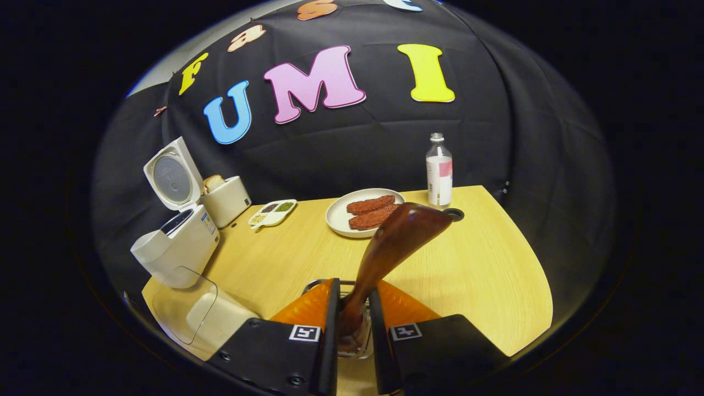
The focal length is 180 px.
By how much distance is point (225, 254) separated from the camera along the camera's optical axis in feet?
1.303

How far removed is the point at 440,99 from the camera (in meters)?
0.433

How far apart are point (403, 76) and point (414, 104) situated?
12.2 cm

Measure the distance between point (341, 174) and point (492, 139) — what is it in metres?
0.609

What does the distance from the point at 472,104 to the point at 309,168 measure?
2.235 ft

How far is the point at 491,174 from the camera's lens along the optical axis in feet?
1.713

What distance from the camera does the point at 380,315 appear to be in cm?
8.1

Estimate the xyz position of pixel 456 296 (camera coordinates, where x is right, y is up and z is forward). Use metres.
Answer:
(0.143, -0.146, 0.176)

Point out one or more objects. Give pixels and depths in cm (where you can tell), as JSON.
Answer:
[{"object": "cooker", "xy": [176, 247]}, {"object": "metal chopstick holder", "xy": [348, 283]}, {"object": "bottle", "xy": [439, 173], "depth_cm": 33.5}, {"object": "small divided dish", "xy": [272, 213], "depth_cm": 56.3}, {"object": "brown wooden spoon", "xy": [399, 234]}, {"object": "wooden table", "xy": [484, 264], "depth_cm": 20.4}]

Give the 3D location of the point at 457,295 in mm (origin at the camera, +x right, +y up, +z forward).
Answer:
(145, -145, 177)

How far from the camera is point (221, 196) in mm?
553

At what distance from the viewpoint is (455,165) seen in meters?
0.541

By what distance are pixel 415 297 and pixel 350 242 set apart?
7.57 inches

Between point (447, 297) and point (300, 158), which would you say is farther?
point (300, 158)

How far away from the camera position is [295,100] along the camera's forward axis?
526mm

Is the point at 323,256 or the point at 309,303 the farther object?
the point at 323,256

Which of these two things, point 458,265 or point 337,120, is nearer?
point 458,265

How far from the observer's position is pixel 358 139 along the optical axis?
0.568 meters
